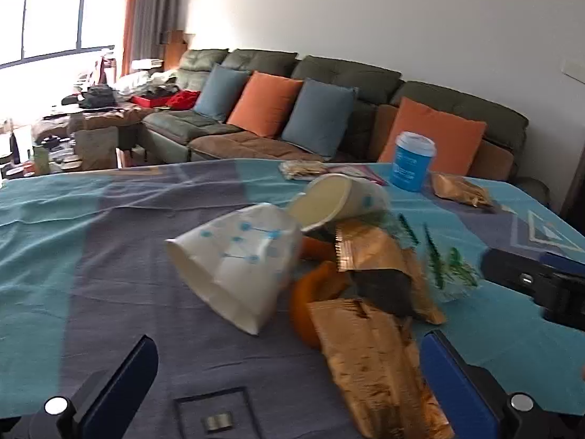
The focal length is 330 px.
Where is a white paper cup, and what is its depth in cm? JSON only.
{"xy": [238, 261], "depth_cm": 20.0}
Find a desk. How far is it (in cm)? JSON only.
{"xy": [21, 239], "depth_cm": 22.7}
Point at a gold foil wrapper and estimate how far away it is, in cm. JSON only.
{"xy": [370, 372], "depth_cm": 15.0}
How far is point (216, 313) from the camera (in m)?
0.20
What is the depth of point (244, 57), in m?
2.18
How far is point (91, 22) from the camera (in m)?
3.31
